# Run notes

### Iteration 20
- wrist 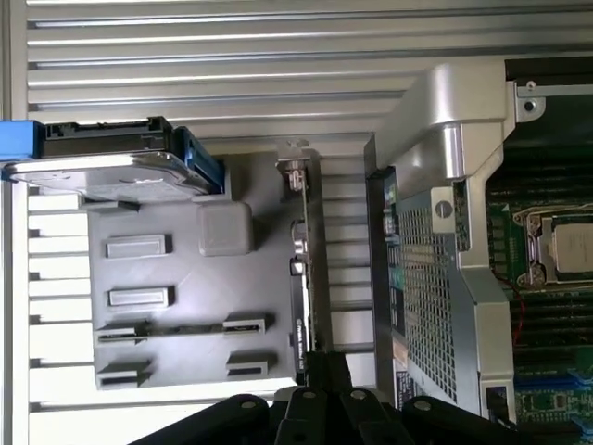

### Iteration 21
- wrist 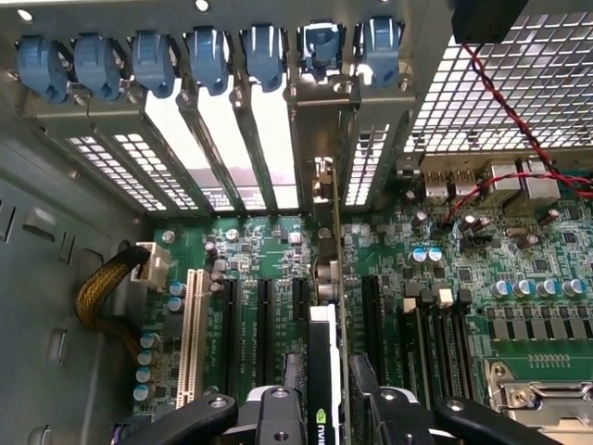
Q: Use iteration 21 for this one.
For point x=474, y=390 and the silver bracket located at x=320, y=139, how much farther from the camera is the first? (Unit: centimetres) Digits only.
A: 3.7
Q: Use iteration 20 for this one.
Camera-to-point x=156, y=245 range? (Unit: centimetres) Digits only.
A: 32.8
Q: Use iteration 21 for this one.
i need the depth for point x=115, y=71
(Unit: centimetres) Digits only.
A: 13.3
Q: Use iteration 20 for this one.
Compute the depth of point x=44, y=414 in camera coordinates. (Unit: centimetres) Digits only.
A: 33.5
